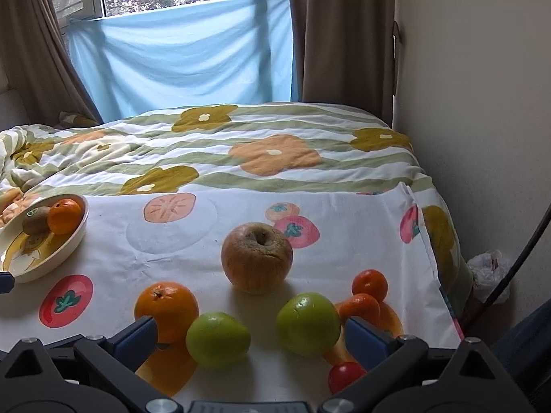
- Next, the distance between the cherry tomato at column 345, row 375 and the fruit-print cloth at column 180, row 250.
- Roughly 25 cm in a straight line.
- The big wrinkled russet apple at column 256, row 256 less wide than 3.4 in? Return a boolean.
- True
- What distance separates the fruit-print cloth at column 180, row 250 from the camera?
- About 37 cm from the camera.
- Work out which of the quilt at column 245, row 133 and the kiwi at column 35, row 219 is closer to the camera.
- Looks like the kiwi.
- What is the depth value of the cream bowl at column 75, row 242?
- It's roughly 37 cm from the lens.
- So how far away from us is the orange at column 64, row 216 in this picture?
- Roughly 39 cm from the viewpoint.
